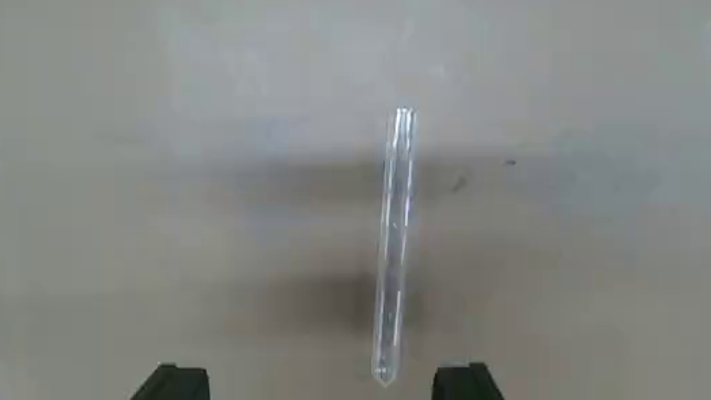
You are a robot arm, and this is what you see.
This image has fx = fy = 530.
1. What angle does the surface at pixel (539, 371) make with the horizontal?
0°
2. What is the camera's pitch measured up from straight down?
9°
